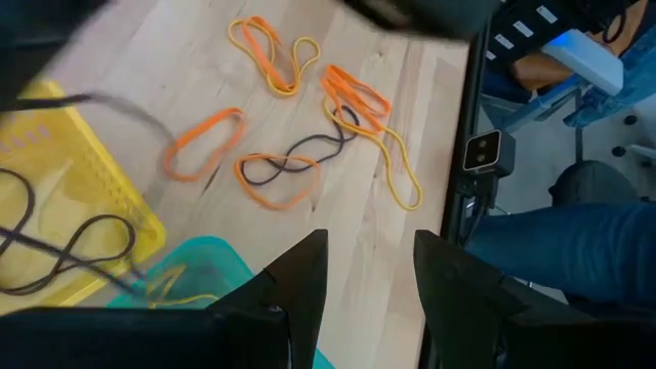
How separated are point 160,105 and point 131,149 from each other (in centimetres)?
4.1

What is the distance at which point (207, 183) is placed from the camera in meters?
0.258

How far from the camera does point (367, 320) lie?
29.2 cm

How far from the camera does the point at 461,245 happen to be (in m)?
0.360

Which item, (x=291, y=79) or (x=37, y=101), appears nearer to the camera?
(x=37, y=101)

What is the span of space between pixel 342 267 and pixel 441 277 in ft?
0.703

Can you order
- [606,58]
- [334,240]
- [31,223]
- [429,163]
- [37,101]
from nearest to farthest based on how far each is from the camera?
[37,101] < [31,223] < [334,240] < [429,163] < [606,58]

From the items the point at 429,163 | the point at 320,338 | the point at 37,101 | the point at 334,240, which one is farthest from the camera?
the point at 429,163

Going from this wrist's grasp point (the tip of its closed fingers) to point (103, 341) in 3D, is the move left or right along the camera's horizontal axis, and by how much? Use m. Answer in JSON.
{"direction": "left", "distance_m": 0.035}

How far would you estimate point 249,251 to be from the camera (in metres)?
0.260

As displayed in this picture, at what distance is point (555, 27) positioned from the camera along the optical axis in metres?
0.633

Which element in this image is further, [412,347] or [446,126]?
[446,126]

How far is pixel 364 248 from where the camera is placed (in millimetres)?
307

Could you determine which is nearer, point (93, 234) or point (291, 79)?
point (93, 234)

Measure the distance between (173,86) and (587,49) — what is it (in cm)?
84.3

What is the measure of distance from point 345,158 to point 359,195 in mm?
38

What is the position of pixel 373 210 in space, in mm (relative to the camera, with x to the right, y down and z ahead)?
(41, 21, 320)

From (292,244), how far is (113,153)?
0.207 meters

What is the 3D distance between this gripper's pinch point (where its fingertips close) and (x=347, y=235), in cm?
19.4

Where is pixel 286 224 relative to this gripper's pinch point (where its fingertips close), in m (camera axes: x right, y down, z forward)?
(-0.047, 0.012, 0.169)

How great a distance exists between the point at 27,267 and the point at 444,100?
0.411m

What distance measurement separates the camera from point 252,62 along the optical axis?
0.299 metres

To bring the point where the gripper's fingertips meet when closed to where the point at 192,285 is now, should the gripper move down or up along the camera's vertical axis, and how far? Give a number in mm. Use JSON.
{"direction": "down", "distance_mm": 50}

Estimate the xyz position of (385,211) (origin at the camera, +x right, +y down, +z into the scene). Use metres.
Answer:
(0.054, 0.023, 0.327)

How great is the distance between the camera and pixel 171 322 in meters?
0.035

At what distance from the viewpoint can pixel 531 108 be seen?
95.5cm

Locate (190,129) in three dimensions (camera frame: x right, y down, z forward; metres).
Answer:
(-0.111, -0.046, 0.261)
